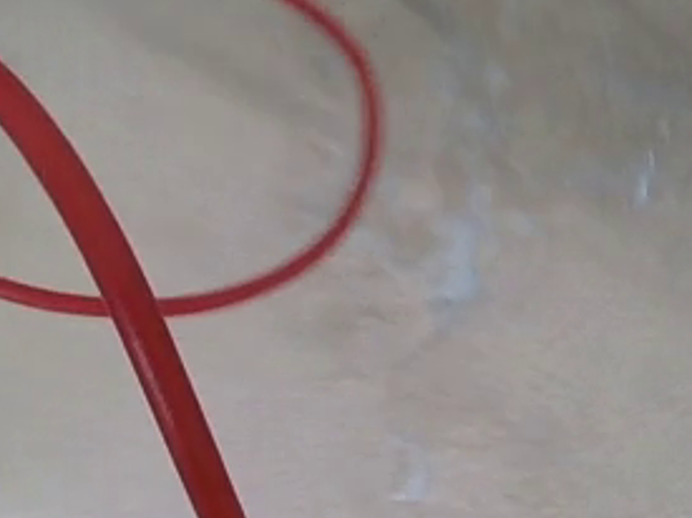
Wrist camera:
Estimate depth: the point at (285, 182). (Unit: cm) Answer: 22.1 cm
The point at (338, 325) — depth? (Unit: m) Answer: 0.218 m
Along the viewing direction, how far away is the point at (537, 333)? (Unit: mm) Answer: 212 mm
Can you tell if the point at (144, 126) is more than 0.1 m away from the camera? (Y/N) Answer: Y
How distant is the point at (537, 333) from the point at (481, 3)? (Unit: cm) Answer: 7.1 cm
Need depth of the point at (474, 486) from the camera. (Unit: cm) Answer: 21.2 cm
